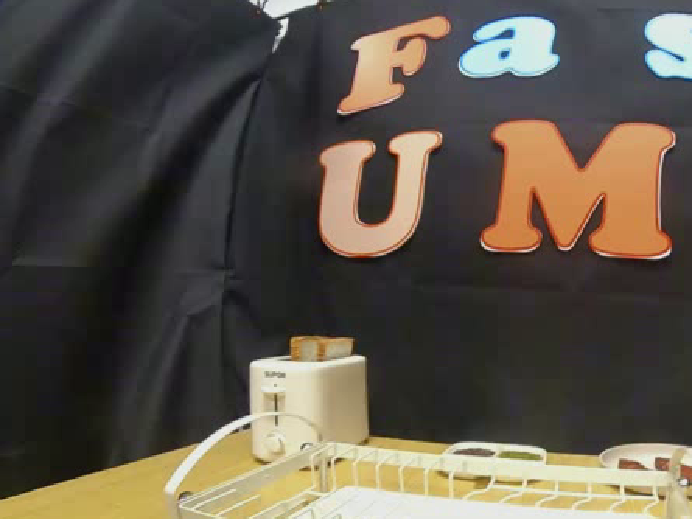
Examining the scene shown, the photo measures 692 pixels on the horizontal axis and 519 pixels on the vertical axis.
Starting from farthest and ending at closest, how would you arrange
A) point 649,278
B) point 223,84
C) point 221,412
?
point 223,84 → point 221,412 → point 649,278

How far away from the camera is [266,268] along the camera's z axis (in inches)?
45.01

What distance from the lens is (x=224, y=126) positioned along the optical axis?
118.4cm

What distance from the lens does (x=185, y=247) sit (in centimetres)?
109.1

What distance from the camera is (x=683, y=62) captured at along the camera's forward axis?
81.8 centimetres

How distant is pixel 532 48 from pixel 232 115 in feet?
2.289

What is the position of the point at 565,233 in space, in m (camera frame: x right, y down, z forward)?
(0.381, -0.061, 0.848)

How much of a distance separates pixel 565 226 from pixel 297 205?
1.919 feet

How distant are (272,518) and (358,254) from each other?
0.687 metres

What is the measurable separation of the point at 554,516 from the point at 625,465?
257 millimetres

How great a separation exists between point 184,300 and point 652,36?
1.154 metres

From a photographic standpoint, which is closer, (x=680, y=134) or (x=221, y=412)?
(x=680, y=134)

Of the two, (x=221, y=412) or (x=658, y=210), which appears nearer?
(x=658, y=210)

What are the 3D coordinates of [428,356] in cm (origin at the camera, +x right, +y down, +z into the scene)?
(15.3, 20.8, 93.0)

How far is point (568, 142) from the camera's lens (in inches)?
34.91

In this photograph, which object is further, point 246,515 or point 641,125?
point 641,125

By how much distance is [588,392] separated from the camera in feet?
2.518

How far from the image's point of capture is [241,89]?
122.8 centimetres

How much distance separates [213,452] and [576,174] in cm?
81.8

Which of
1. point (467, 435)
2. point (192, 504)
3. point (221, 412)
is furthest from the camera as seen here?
point (221, 412)

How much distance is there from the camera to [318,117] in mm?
1193

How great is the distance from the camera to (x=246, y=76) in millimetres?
1238

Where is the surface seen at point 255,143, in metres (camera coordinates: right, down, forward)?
(-0.242, -0.323, 1.216)
